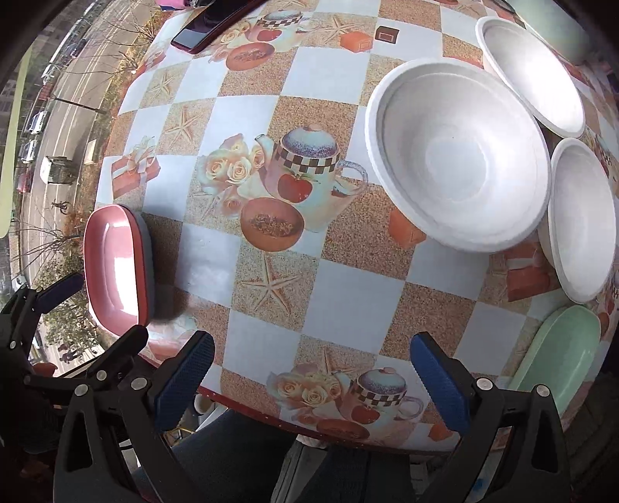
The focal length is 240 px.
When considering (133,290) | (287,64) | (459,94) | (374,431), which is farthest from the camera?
(133,290)

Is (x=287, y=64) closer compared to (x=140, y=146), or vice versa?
(x=287, y=64)

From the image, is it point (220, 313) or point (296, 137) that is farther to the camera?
point (220, 313)

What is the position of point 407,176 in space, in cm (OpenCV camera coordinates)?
(7.3, -6.7, 16.4)

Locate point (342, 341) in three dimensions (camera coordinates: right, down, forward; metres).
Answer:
(0.024, 0.063, 0.187)

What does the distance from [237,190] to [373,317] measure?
0.154 metres

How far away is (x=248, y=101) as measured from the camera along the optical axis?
177mm

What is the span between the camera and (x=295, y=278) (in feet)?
0.622

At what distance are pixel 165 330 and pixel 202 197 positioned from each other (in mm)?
151

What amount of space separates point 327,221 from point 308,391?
152 millimetres

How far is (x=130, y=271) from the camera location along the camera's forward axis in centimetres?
23.3

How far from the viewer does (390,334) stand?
0.588 feet

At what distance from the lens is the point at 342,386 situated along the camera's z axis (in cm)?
19.4

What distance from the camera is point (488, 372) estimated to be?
6.59 inches

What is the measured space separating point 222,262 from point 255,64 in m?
0.201

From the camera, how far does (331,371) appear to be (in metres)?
0.193

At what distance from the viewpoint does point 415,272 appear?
0.564 ft
